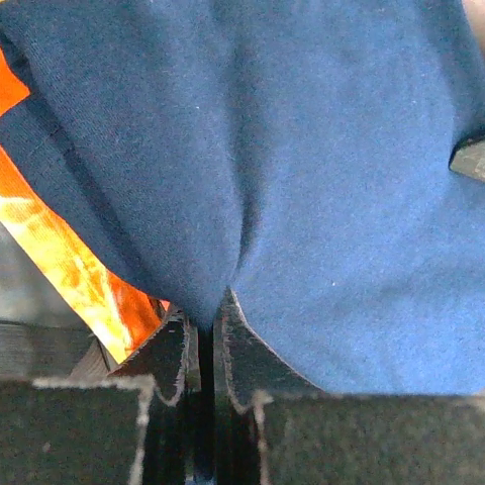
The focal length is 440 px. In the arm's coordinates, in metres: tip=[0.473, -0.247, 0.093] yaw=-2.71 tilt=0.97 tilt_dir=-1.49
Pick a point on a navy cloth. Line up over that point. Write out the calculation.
Navy cloth: pixel (231, 133)
Going straight down, the gripper lands at: (207, 298)
Error right in the picture ≈ 0.005 m
Error up in the picture ≈ 0.056 m
Picture right, in the arm's axes = (cos(yaw), sin(yaw)) = (cos(-2.71), sin(-2.71)) = (-0.908, -0.418)
Picture up, in the arm's axes = (-sin(yaw), cos(yaw)) = (0.418, -0.908)
Move = error right * picture right + error up * picture up = 0.005 * (-0.908, -0.418) + 0.056 * (0.418, -0.908) = (0.019, -0.053) m
New position = tip + move = (0.473, -0.247) + (0.019, -0.053) = (0.492, -0.300) m
Distance to move = sqrt(0.019^2 + (-0.053)^2) = 0.056 m
Lined up already (within 0.02 m)? 0.056 >= 0.02, so no
